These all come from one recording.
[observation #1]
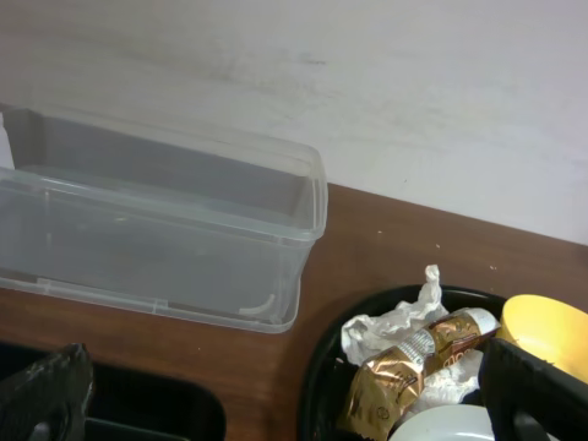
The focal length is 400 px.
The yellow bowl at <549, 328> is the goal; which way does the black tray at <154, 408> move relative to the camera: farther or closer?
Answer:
Farther
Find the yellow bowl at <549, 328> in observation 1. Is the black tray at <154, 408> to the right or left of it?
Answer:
Left
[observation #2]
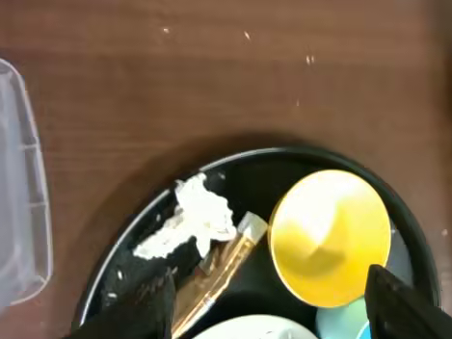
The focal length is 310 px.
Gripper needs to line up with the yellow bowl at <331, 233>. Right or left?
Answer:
Right
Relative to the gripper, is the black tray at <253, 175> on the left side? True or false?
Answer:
True
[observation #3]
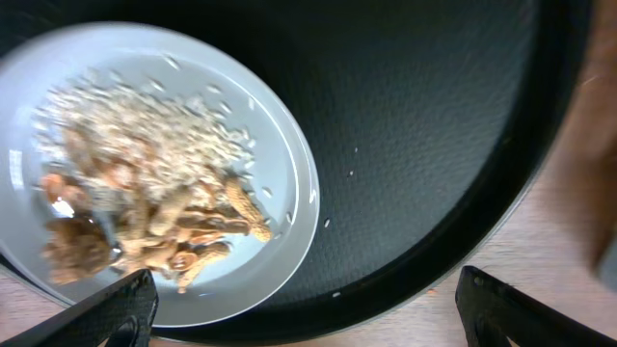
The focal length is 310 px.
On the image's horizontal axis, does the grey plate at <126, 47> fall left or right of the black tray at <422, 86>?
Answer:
Left
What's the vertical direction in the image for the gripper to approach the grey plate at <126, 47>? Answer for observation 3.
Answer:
Up
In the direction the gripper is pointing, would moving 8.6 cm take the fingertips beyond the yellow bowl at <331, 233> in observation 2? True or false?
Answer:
False
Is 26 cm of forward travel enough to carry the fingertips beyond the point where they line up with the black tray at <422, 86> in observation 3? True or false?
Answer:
True
